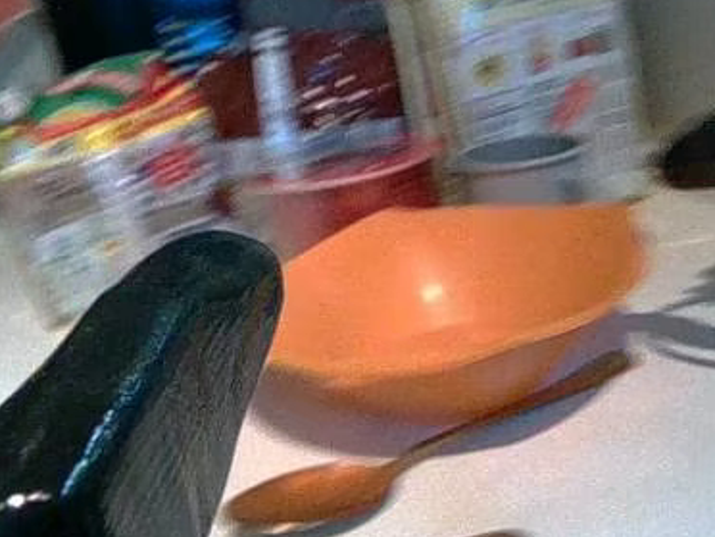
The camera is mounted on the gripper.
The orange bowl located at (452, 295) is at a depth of 42 cm.
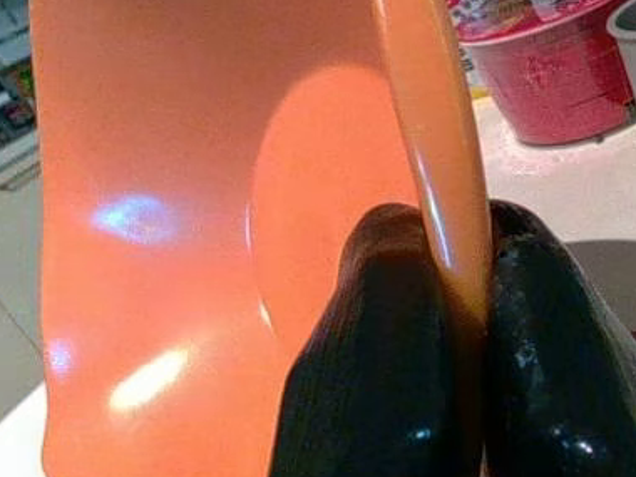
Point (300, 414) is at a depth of 6 cm.
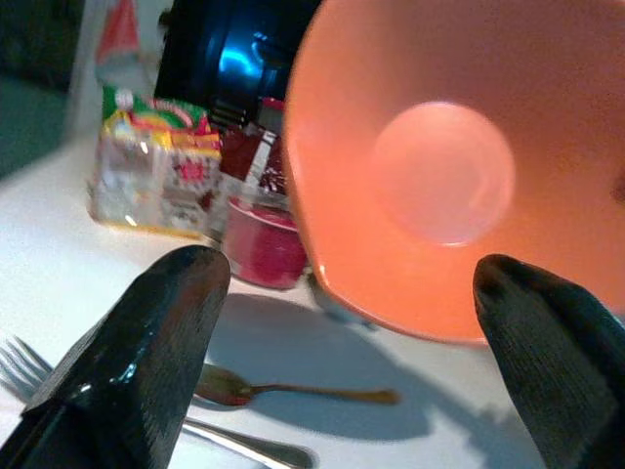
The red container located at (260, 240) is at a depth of 45 cm.
